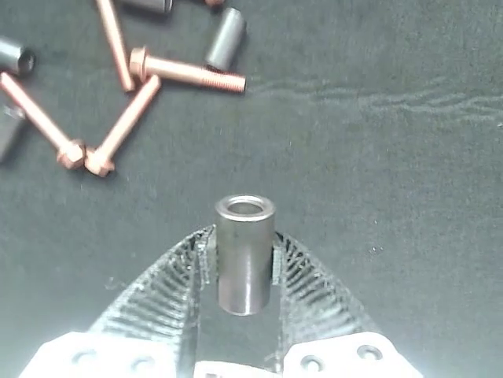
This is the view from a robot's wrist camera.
Operator: To grasp the grey sleeve at pixel (245, 272), what opening width is needed?
Robot: Close to 0.7 inches.
Operator: What is the length of the grey sleeve at pixel (245, 272) at its widest or tallest, whichever is longer?
Robot: It's 1.6 inches long.
